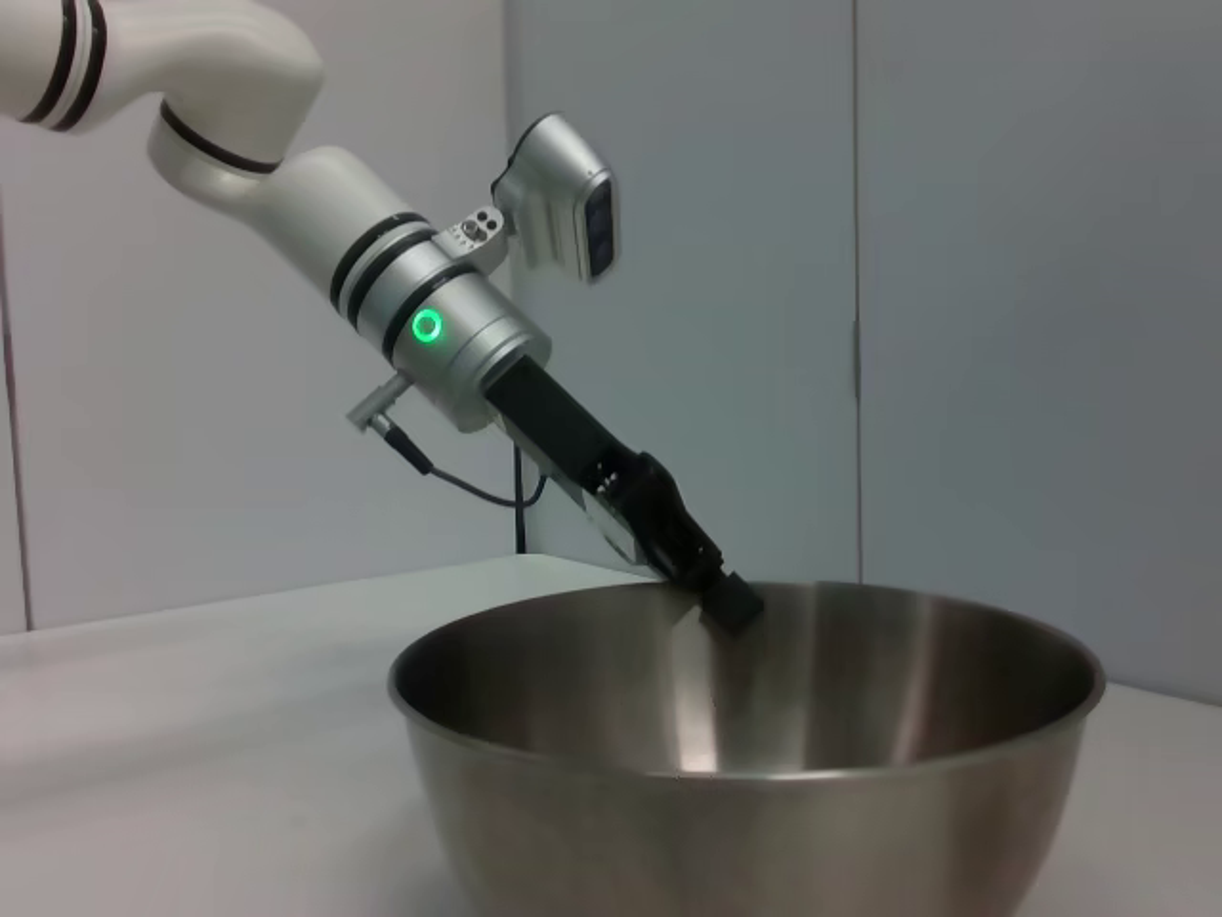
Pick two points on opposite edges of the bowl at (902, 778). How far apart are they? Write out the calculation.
Real size ~ 17.3 cm
Edge pixels: (415, 750), (1077, 750)
Size in pixels = 1077 - 415 = 662 px
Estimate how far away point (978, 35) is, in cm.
64.1
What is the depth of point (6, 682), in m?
0.671
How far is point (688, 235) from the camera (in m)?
0.837
